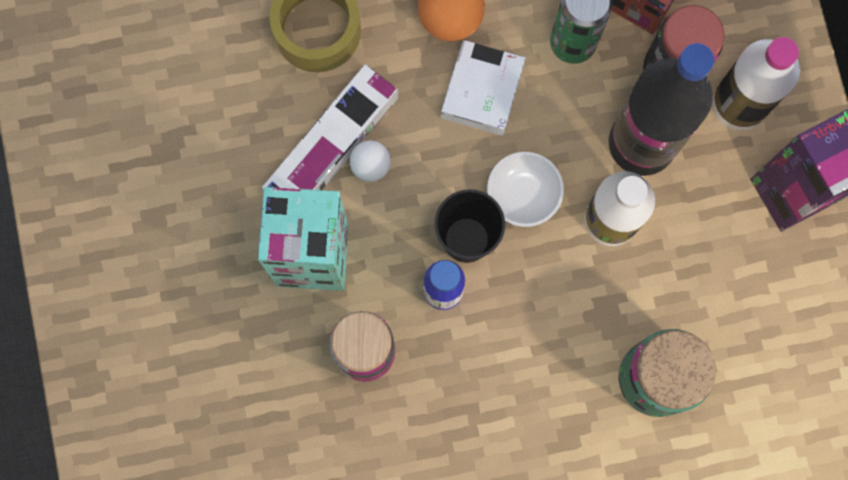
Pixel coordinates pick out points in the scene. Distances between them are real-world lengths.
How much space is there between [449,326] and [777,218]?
0.375 metres

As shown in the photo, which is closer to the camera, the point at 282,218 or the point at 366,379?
the point at 282,218

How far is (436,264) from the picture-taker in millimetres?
1373

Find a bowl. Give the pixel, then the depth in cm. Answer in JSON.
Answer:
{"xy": [526, 188], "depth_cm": 149.6}

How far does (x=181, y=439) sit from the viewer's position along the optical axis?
1.451 metres

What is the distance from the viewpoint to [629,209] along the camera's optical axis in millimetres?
1366

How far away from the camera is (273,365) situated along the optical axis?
4.807ft

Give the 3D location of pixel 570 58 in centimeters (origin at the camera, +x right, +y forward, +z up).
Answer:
(16.1, 150.4, 20.0)

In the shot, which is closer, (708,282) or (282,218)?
(282,218)

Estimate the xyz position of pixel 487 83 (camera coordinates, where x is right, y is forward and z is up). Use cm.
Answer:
(6.9, 149.1, 17.1)

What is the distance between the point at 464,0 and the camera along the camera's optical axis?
4.818 feet

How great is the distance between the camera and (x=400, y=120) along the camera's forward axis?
151.3 cm

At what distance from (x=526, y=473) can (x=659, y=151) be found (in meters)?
0.366

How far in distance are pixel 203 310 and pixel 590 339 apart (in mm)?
419

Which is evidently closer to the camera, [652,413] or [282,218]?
[282,218]

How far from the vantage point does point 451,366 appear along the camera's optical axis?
1466 millimetres

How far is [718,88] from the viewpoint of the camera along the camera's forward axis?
148.8 centimetres

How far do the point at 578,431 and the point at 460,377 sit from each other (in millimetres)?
138
